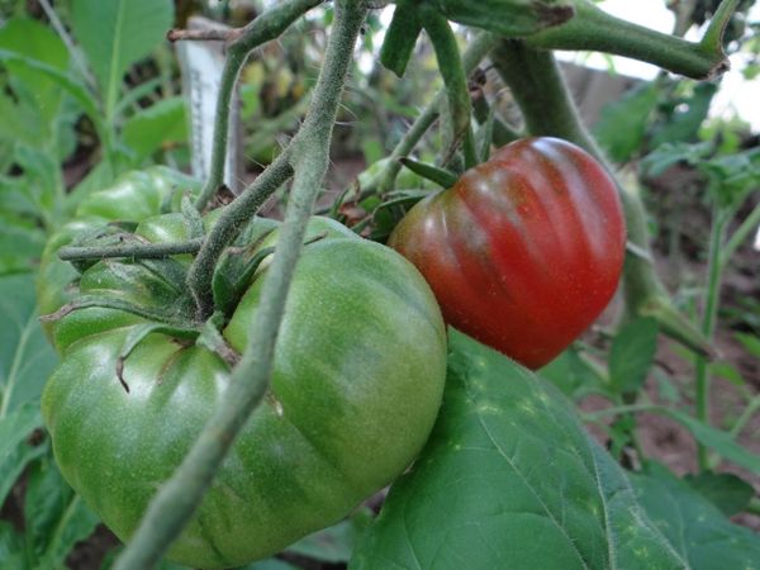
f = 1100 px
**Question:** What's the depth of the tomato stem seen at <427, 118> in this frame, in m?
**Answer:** 0.337 metres

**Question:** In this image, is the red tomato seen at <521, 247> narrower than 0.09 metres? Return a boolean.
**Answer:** true

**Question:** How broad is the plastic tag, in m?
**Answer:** 0.021 metres

